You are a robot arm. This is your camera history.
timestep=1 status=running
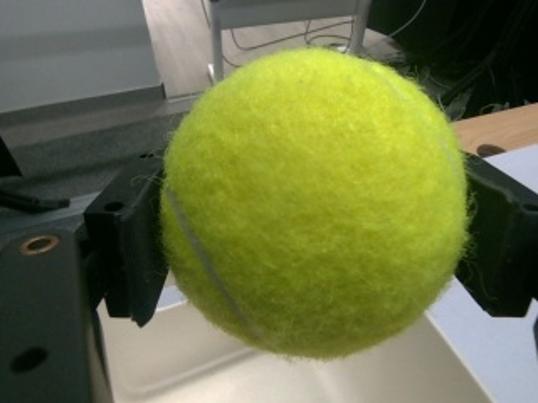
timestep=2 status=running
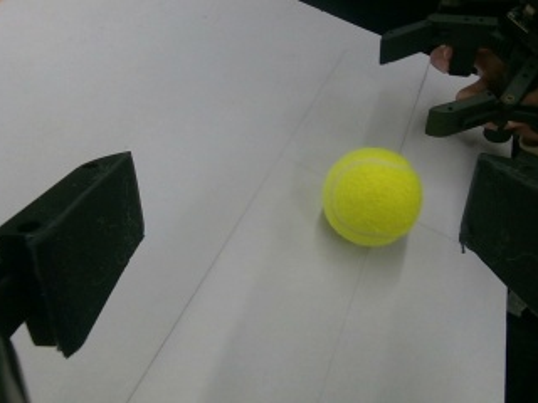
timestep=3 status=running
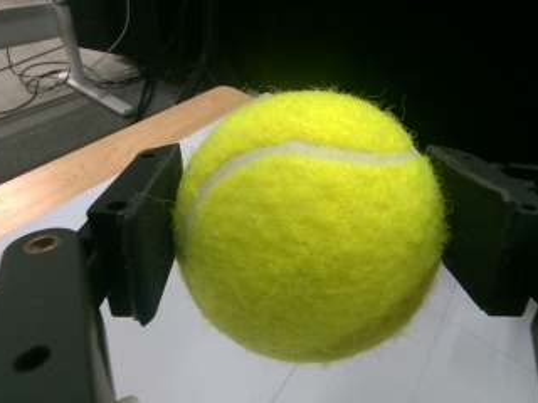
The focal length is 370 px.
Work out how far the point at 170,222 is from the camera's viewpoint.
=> 0.1 m
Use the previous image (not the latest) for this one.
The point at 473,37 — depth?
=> 0.3 m
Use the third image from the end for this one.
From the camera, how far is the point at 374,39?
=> 2.2 m
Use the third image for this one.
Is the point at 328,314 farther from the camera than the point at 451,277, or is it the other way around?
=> the point at 451,277
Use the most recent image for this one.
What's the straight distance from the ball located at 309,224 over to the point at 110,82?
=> 2.2 m
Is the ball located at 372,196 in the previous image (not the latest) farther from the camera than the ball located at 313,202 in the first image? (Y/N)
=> Y
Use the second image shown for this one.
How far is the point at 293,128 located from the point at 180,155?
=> 0.1 m
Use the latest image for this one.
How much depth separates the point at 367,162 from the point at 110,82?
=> 1.9 m
